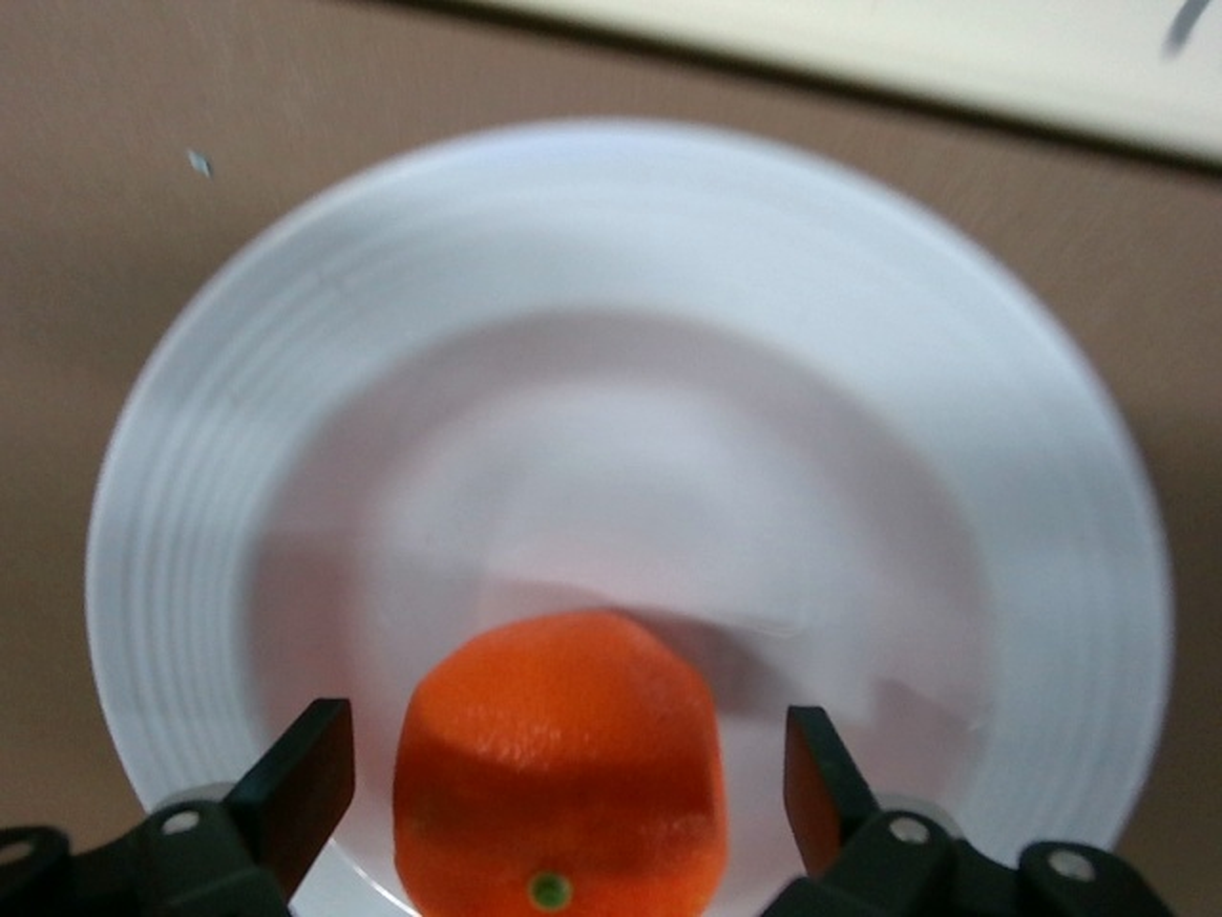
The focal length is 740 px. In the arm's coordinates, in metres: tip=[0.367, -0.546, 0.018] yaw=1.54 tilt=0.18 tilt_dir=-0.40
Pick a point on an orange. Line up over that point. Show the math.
Orange: pixel (558, 767)
Spot straight below the gripper: (570, 746)
Offset right in the picture ≈ 0.003 m
Offset up in the picture ≈ 0.015 m, ignoring height (the point only appears below the landing spot because of the viewpoint)
Picture right, in the arm's axes = (cos(yaw), sin(yaw)) = (cos(1.54), sin(1.54)) = (0.031, 1.000)
Picture up, in the arm's axes = (-sin(yaw), cos(yaw)) = (-1.000, 0.031)
Move = offset right * picture right + offset up * picture up = 0.003 * (0.031, 1.000) + 0.015 * (-1.000, 0.031) = (-0.015, 0.003) m
Target = tip + move = (0.367, -0.546) + (-0.015, 0.003) = (0.352, -0.543) m
Length of the move = sqrt((-0.015)^2 + 0.003^2) = 0.015 m
Lined up before moving (within 0.02 m)? 0.015 < 0.02, so yes
